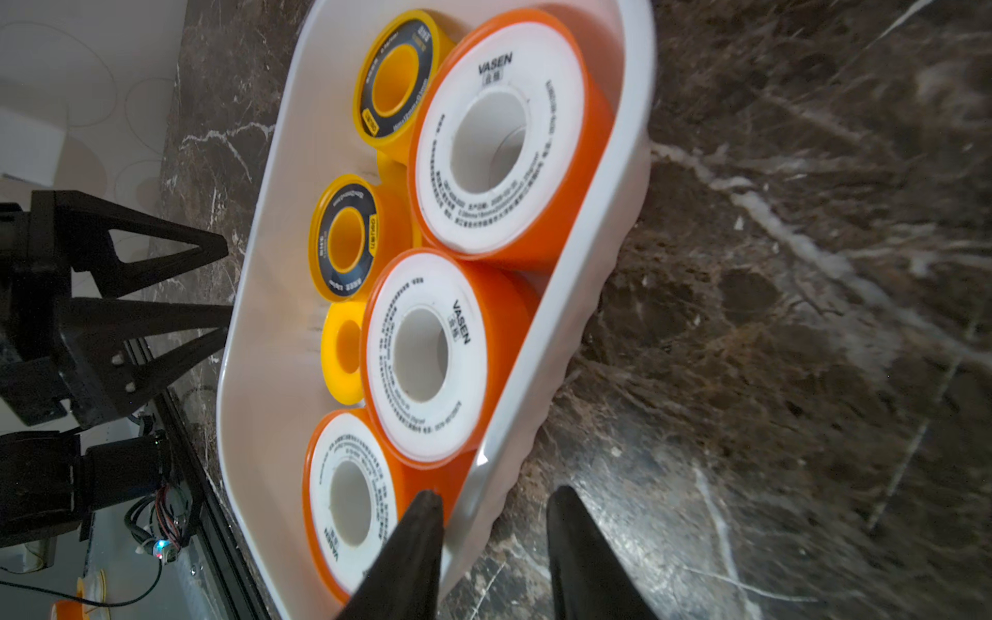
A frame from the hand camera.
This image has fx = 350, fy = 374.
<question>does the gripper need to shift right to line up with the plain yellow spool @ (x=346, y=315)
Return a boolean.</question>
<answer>false</answer>
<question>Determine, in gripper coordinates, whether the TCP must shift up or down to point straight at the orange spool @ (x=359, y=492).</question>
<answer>down</answer>
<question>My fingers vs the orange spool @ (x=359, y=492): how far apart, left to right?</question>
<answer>6.0 cm to the left</answer>
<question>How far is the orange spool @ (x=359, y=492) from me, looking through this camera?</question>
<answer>15.2 cm</answer>
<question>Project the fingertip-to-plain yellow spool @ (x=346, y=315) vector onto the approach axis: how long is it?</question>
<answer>10.6 cm</answer>
